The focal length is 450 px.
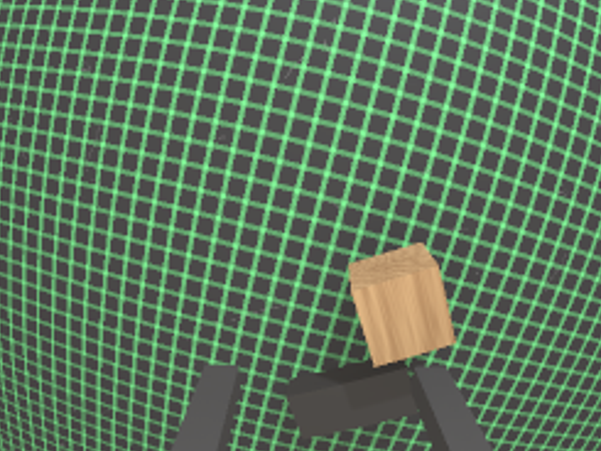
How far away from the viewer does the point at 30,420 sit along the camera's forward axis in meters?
0.234

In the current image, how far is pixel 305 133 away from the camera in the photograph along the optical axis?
18.5 centimetres

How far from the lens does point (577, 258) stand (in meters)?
0.187

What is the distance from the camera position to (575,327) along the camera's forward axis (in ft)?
0.638

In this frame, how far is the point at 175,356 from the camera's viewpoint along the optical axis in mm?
213

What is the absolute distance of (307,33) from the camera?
175 mm

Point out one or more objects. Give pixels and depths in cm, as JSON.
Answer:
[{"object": "cube", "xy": [401, 305], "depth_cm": 16.3}, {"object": "block", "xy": [349, 398], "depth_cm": 19.3}]

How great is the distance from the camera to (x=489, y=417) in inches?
8.23

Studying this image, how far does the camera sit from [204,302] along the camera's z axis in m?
0.205
